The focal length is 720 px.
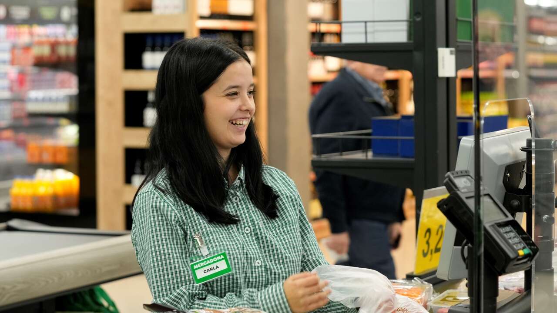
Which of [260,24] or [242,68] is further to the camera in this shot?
[260,24]

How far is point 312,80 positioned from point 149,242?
240 inches

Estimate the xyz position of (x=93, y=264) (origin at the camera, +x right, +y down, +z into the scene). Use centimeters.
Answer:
(-77, 45, 299)

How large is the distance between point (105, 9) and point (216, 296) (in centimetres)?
464

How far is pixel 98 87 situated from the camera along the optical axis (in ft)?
19.2

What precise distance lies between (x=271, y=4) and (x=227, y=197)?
4.79 meters

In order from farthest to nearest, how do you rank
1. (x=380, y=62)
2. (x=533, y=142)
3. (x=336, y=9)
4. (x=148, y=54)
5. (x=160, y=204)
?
(x=336, y=9) > (x=148, y=54) > (x=380, y=62) > (x=160, y=204) > (x=533, y=142)

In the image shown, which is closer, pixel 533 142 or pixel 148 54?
pixel 533 142

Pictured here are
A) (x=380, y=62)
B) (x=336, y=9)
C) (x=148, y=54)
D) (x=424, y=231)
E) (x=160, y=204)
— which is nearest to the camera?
(x=160, y=204)

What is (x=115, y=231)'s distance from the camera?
360cm

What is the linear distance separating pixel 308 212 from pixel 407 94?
8.58 ft

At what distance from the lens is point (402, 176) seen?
2.47m

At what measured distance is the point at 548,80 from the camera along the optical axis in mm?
1159

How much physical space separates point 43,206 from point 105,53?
1623 mm

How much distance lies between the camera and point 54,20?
644 centimetres

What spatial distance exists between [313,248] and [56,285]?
1.44 meters

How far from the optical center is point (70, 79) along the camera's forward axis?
6.36 m

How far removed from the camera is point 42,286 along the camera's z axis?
282 cm

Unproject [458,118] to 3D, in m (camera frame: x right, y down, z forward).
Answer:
(0.67, -0.14, 2.68)

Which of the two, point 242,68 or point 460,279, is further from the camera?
point 460,279

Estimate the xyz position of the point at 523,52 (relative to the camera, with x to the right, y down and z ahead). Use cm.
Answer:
(40, -17, 118)

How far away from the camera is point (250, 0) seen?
6.37 metres

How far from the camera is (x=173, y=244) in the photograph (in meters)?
1.56
